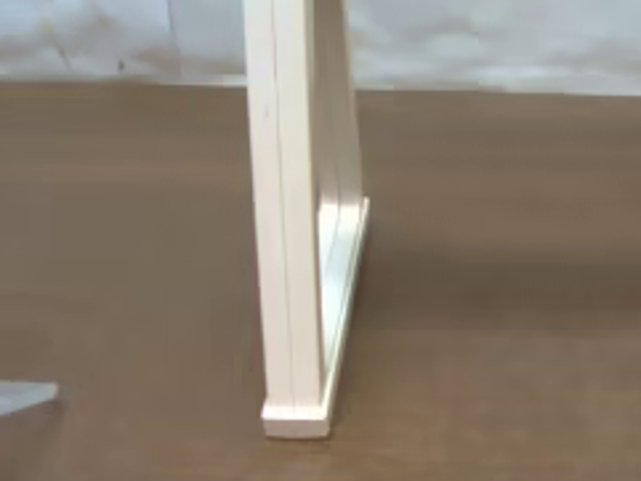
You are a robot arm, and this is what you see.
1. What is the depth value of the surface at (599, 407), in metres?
From the viewpoint of this photo, the surface at (599, 407) is 0.351 metres away.
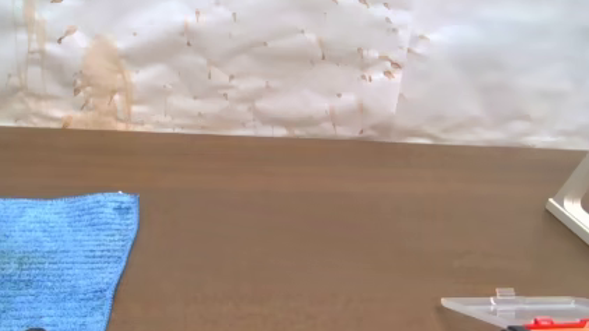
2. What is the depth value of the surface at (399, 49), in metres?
From the viewpoint of this photo, the surface at (399, 49) is 0.620 metres away.
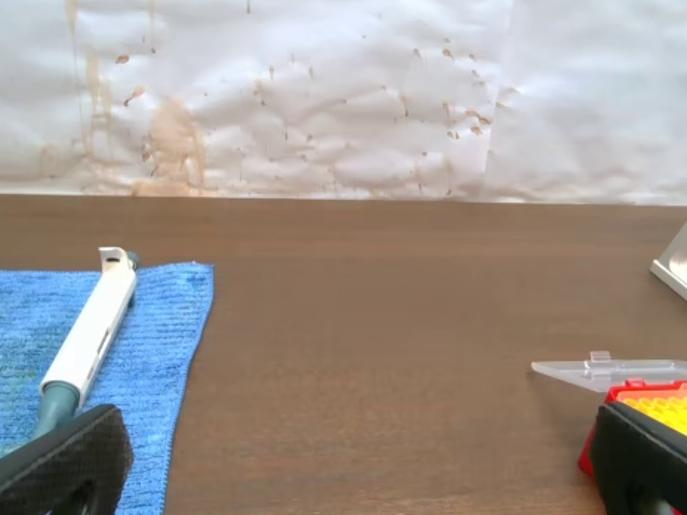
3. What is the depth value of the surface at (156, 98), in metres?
From the viewpoint of this photo, the surface at (156, 98) is 0.554 metres away.
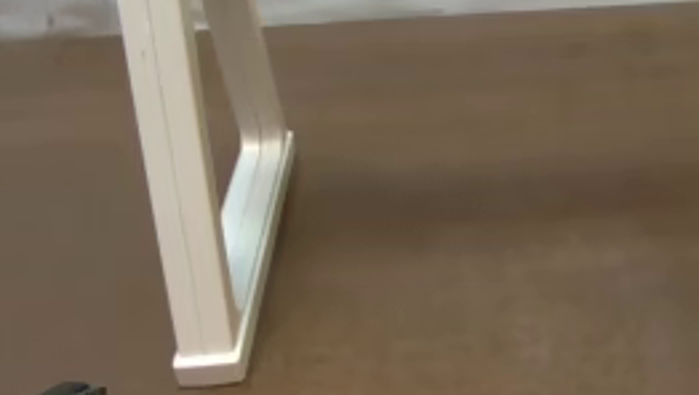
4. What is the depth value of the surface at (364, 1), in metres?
From the viewpoint of this photo, the surface at (364, 1) is 0.630 metres away.
